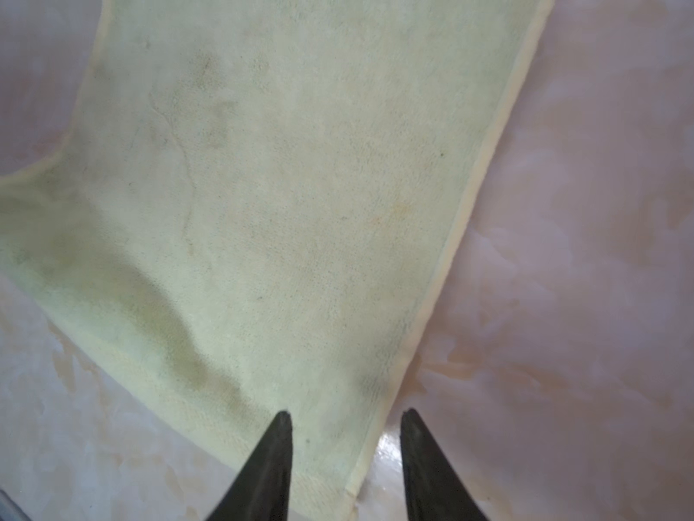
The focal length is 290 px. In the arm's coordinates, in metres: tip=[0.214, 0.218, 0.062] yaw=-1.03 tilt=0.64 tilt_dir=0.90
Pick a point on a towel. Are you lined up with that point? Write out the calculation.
Towel: at (231, 234)
Going straight down, the gripper lands at: (366, 385)
Gap right in the image ≈ -0.073 m
Gap up in the image ≈ 0.072 m
Image right, in the arm's axes = (cos(yaw), sin(yaw)) = (cos(-1.03), sin(-1.03)) = (0.515, -0.857)
Image up, in the arm's axes = (-sin(yaw), cos(yaw)) = (0.857, 0.515)
Move = gap right · image right + gap up · image up = -0.073 · (0.515, -0.857) + 0.072 · (0.857, 0.515) = (0.024, 0.100) m
New position = tip + move = (0.214, 0.218) + (0.024, 0.100) = (0.238, 0.318) m
Length of the move = √(0.024² + 0.100²) = 0.103 m
Lined up (within 0.02 m)? 0.103 ≥ 0.02, so no
